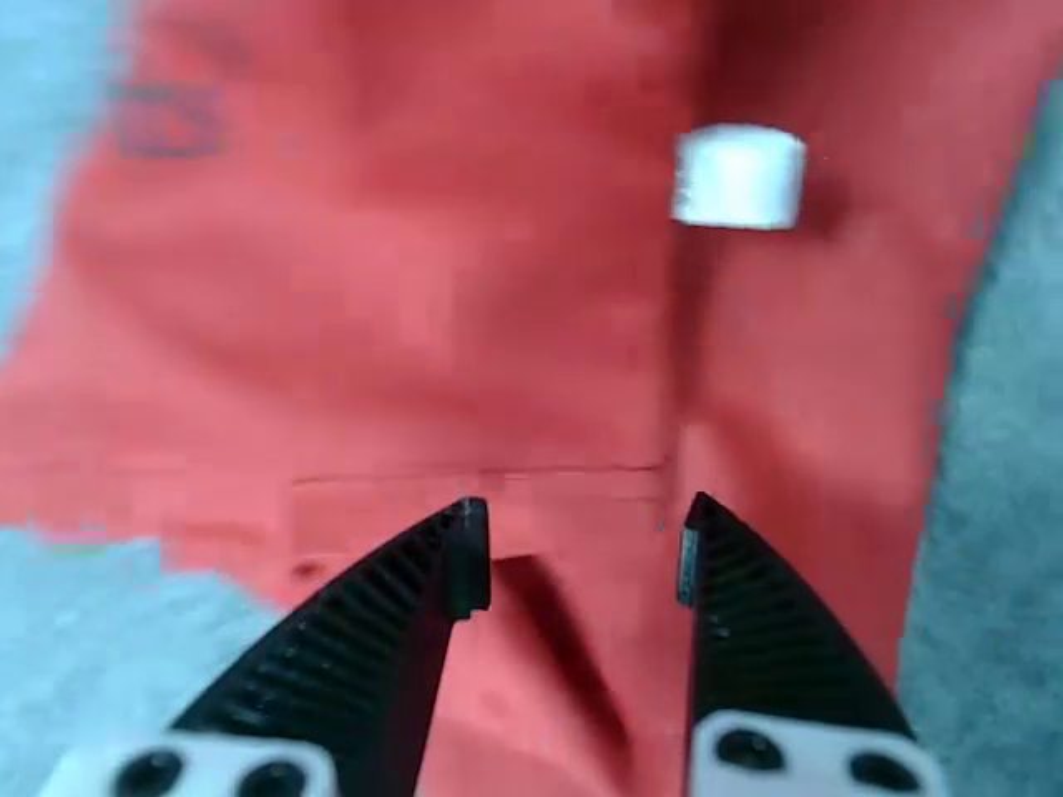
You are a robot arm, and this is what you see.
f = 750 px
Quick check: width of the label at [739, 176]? 24 mm
